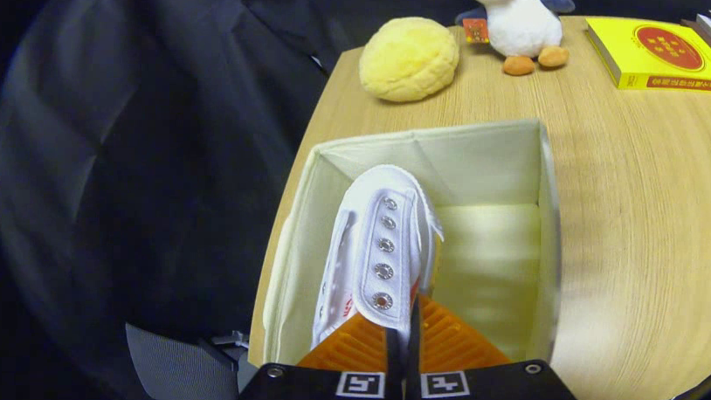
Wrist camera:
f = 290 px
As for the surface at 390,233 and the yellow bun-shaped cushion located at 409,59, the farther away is the yellow bun-shaped cushion located at 409,59.
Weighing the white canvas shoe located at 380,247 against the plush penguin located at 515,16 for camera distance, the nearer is the white canvas shoe.
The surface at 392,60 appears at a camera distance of 34.2 centimetres.
